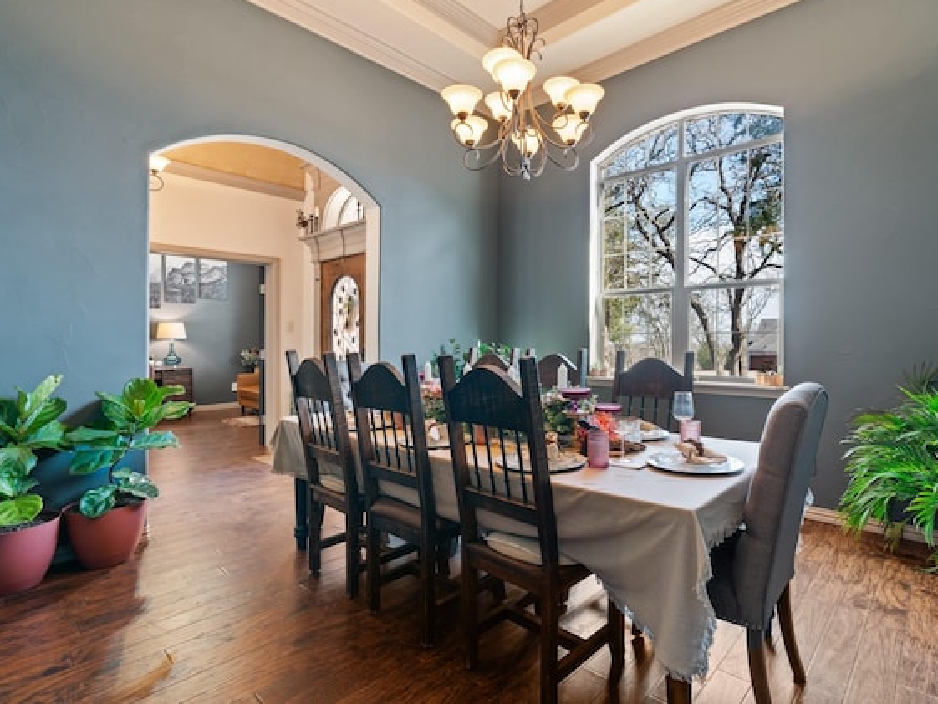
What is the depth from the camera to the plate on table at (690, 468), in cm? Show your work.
Edges: (647, 463), (744, 467)
True span parallel to the image plane ≈ 33.8 cm
Span in pixels = √((744 − 647)² + (467 − 463)²) = 97 px
Focal length ≈ 490 px
Depth = focal length × true span / span in pixels = 490 × 33.8 / 97 = 170.7 cm
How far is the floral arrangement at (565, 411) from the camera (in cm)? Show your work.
Edges: (542, 401), (595, 401)
True span parallel to the image plane ≈ 22.7 cm
Span in pixels = 595 − 542 = 53 px
Depth = focal length × true span / span in pixels = 490 × 22.7 / 53 = 209.9 cm
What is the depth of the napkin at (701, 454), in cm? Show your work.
Edges: (678, 451), (724, 456)
True span parallel to the image plane ≈ 17.2 cm
Span in pixels = √((724 − 678)² + (456 − 451)²) = 46 px
Depth = focal length × true span / span in pixels = 490 × 17.2 / 46 = 183.2 cm
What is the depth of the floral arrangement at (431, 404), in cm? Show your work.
Edges: (431, 382), (435, 421)
True span parallel to the image plane ≈ 19.3 cm
Span in pixels = √((435 − 431)² + (421 − 382)²) = 39 px
Depth = focal length × true span / span in pixels = 490 × 19.3 / 39 = 242.5 cm
